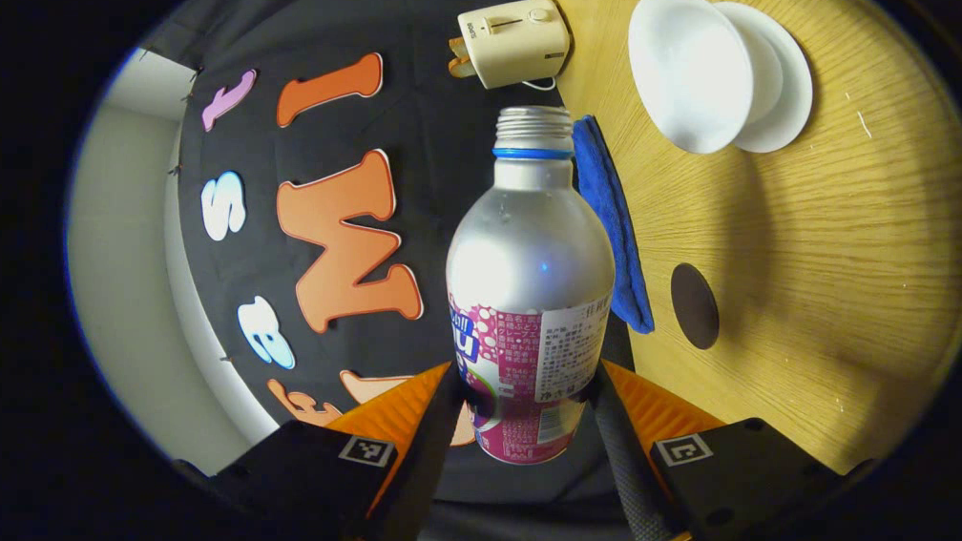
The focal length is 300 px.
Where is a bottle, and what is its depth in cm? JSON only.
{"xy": [532, 260], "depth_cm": 8.7}
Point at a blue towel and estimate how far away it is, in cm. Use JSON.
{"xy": [599, 188], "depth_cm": 40.7}
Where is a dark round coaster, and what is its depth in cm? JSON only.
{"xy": [688, 288], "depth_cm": 26.0}
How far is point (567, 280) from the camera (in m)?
0.09
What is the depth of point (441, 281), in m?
0.56
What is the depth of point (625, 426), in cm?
8.1
